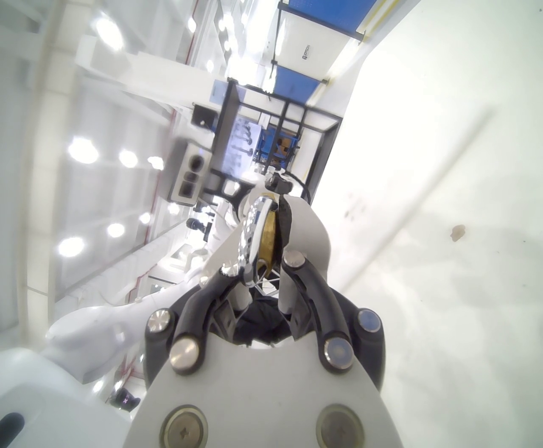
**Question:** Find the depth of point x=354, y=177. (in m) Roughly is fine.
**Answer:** 0.37 metres

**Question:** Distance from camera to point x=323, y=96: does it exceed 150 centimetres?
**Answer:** yes

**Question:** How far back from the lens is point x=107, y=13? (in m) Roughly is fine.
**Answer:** 2.71 metres

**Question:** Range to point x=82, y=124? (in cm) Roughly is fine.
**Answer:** 309 centimetres

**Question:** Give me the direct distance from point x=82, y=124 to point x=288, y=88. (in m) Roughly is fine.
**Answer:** 3.39 metres

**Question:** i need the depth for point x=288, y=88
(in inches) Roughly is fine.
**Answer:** 137 inches

